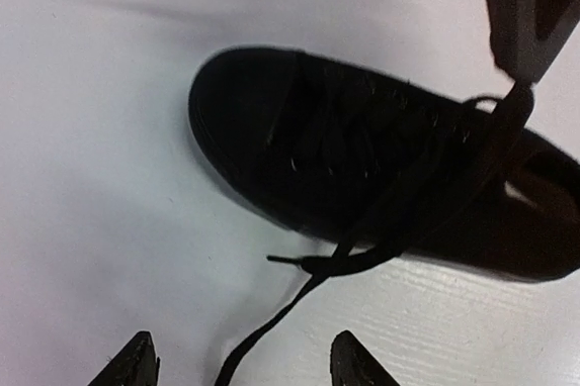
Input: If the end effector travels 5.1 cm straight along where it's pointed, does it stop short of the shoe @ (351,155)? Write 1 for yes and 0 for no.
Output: 1
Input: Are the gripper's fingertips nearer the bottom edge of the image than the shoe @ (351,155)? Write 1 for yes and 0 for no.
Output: 1
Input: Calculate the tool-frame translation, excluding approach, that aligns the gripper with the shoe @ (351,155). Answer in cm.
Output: right: 4.6, up: 2.9
